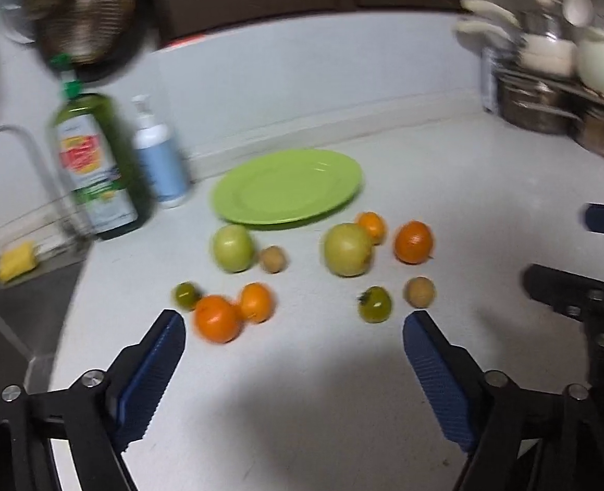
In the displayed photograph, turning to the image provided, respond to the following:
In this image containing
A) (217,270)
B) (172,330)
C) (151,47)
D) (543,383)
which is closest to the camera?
(172,330)

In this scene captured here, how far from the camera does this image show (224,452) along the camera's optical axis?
7.30 inches

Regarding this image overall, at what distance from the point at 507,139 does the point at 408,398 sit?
1.855 ft

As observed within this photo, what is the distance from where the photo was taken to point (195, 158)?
0.536m

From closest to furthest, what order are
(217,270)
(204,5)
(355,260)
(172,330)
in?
(172,330), (355,260), (217,270), (204,5)

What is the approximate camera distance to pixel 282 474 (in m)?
0.169

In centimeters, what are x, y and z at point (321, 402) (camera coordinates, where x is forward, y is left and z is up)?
(21.1, -1.4, -11.3)

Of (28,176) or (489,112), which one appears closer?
(28,176)

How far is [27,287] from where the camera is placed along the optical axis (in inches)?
16.03

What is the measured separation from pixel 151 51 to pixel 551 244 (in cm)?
63.5

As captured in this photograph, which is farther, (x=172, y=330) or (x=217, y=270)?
(x=217, y=270)

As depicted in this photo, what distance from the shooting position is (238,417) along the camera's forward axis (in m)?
0.207

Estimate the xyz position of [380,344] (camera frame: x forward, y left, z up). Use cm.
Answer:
(24.2, -6.3, -7.9)

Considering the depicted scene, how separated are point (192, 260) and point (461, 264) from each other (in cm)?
30.1

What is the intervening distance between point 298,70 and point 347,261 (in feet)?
1.318

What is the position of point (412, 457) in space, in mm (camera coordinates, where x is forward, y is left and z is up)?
(164, -71, -137)

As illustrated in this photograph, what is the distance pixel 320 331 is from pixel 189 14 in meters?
0.570

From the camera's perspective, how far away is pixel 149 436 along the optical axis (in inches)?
7.71

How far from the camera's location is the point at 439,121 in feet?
2.090

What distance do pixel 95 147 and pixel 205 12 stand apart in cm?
32.8

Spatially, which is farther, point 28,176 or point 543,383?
point 28,176

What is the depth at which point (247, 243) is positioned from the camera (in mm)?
327

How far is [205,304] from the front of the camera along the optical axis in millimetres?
258
